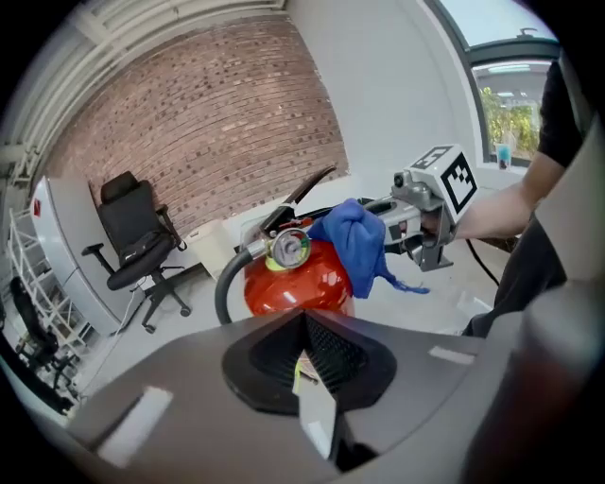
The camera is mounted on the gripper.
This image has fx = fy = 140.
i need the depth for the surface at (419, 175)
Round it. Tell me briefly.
5 in from the camera.
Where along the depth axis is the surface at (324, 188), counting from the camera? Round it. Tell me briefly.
53 in or so.
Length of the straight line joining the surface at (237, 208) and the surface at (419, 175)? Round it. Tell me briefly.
About 50 in, straight-line.
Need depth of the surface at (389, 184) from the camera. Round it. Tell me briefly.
Roughly 40 in from the viewpoint.
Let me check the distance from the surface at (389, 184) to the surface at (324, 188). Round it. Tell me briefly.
The distance is about 23 in.
